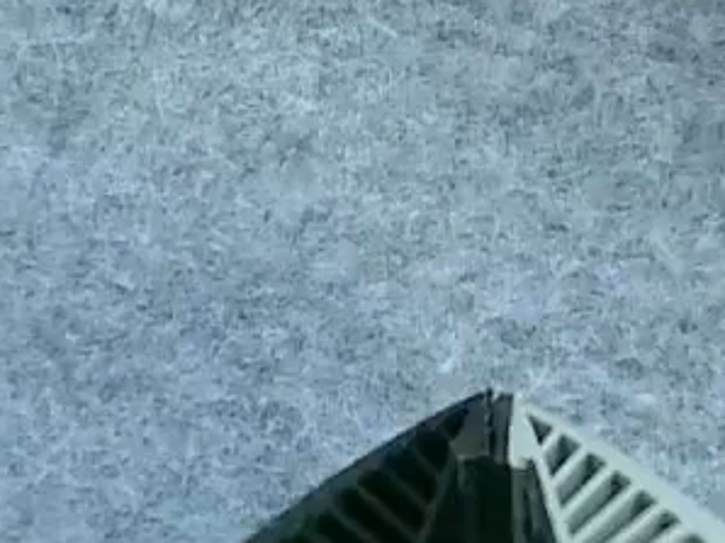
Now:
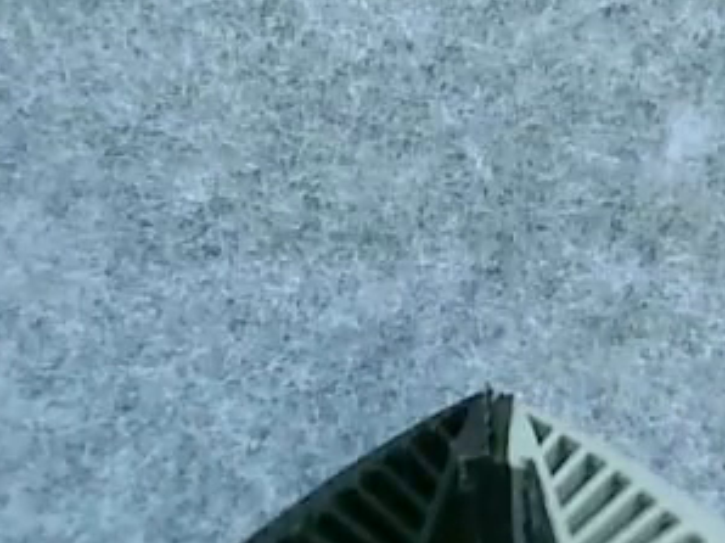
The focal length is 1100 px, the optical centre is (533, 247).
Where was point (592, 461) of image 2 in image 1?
on the gripper
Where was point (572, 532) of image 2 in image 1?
on the gripper
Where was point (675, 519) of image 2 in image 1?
on the gripper
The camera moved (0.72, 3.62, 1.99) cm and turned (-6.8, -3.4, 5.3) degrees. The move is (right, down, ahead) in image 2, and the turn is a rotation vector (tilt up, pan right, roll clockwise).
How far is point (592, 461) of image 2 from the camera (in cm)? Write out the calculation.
Same point in image 1: it moves with the camera, so can't triangulate
Estimated depth ~ 11.0 cm
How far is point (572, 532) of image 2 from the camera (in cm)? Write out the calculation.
Same point in image 1: it moves with the camera, so can't triangulate
Estimated depth ~ 10.3 cm
